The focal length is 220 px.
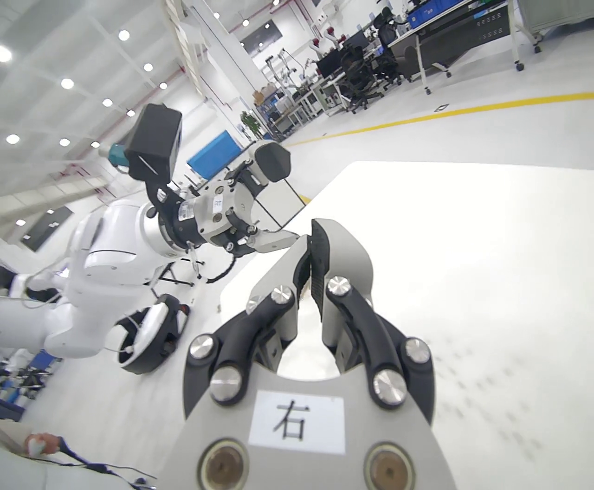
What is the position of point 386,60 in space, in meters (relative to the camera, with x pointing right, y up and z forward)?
(1.499, 3.194, 3.974)

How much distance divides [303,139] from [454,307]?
556.9cm

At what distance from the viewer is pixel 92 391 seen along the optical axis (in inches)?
81.79

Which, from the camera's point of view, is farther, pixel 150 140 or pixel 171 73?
pixel 171 73

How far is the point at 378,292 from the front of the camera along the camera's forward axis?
32.7 centimetres

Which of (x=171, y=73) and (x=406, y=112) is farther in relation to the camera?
(x=171, y=73)

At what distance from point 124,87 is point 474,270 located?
6888 mm

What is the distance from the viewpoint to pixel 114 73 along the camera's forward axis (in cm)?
402.2

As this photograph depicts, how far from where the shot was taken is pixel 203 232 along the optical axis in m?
0.242

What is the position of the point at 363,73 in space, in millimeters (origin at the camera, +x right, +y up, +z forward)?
(1146, 3135, 4264)

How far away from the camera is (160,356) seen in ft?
5.424

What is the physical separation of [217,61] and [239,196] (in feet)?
19.369

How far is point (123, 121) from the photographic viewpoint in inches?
211.72

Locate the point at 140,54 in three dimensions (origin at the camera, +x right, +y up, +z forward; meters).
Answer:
(-3.412, 3.697, 4.171)

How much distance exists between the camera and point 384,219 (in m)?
0.426

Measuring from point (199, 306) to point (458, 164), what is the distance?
217.1 centimetres

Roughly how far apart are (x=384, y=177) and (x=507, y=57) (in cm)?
296.8

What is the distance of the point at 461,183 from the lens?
366mm

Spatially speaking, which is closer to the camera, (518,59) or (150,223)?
(150,223)

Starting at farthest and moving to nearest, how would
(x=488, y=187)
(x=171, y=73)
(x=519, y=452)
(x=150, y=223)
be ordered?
(x=171, y=73)
(x=488, y=187)
(x=150, y=223)
(x=519, y=452)

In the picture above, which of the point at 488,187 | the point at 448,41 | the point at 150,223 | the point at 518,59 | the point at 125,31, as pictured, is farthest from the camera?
the point at 125,31

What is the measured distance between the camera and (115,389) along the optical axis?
5.978 feet

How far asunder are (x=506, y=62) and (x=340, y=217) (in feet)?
9.722
